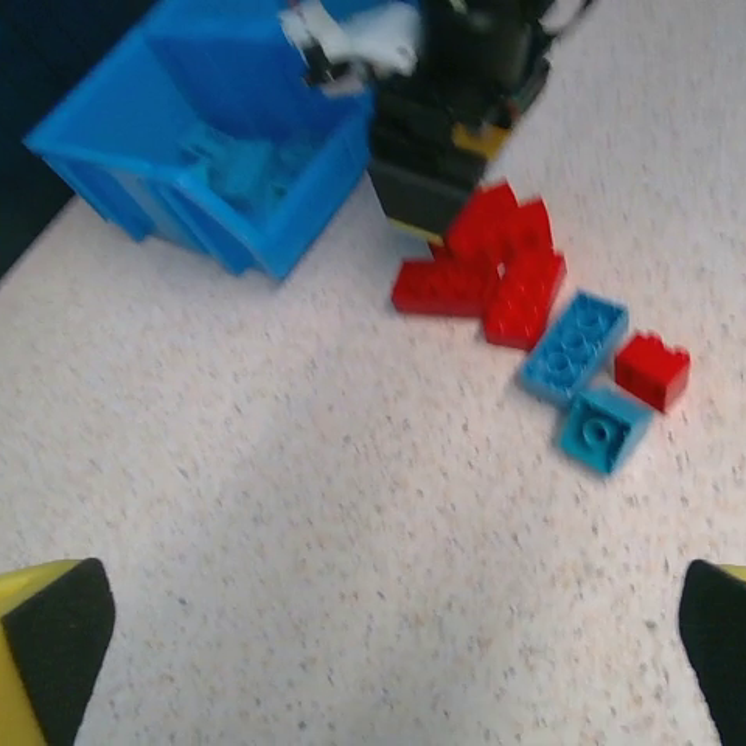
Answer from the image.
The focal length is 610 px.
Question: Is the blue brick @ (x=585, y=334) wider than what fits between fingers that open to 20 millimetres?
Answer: Yes

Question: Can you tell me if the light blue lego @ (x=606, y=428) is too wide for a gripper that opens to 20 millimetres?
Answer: Yes

